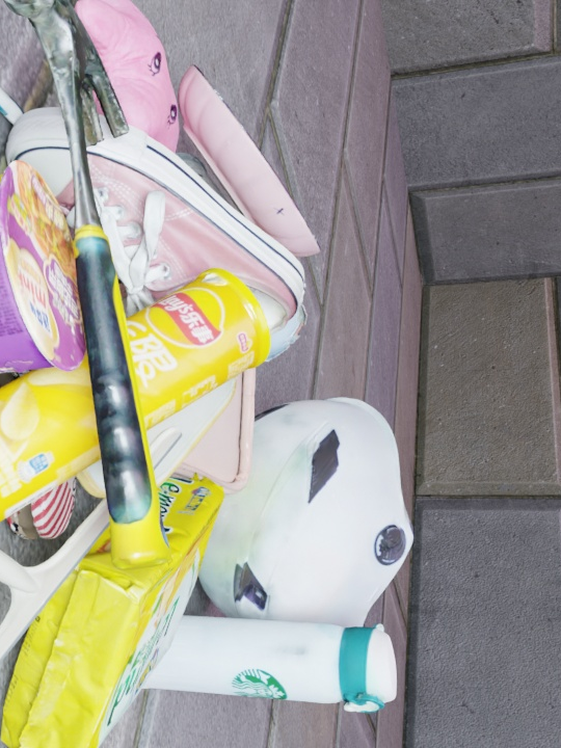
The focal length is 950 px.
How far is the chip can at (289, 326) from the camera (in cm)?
82.2
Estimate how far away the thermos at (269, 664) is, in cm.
81.6
